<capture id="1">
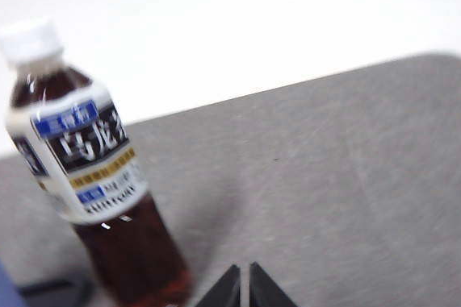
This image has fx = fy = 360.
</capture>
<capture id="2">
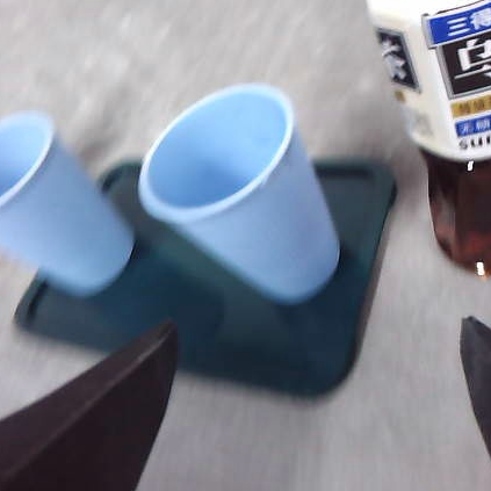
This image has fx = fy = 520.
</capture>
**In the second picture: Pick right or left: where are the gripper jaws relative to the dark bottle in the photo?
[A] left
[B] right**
A

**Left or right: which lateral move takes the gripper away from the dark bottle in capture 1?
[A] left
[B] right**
B

